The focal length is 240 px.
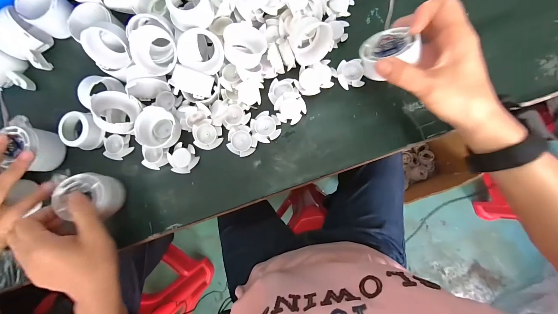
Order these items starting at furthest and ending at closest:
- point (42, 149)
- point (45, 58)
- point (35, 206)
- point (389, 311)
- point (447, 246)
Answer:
1. point (447, 246)
2. point (45, 58)
3. point (42, 149)
4. point (35, 206)
5. point (389, 311)

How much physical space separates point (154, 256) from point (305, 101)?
0.610m

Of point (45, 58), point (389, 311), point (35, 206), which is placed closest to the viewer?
point (389, 311)

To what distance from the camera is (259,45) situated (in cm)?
31.6

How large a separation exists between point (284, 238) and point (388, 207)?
23.5 centimetres

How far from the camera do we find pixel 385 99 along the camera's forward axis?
32.6 cm

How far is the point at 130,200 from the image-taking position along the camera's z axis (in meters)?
0.354

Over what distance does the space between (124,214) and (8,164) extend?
0.481ft

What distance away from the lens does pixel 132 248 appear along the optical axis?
54.7 centimetres

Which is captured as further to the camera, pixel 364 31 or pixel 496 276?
pixel 496 276

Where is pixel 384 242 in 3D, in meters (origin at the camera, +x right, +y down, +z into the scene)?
(0.208, 0.169, 0.473)

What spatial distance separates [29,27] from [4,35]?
33 millimetres

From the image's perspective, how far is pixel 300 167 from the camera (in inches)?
12.94

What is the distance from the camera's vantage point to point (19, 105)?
1.147ft

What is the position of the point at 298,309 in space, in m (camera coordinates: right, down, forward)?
(0.019, 0.145, 0.227)

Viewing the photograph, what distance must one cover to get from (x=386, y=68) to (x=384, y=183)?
342 millimetres

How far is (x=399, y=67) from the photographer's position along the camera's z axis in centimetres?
22.1

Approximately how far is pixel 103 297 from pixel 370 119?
1.255ft

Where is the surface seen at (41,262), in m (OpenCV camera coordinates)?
(-0.245, 0.109, 0.247)

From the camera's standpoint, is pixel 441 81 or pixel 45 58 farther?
pixel 45 58

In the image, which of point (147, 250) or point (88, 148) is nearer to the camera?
point (88, 148)

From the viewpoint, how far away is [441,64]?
0.219 meters

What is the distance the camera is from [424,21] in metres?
0.227
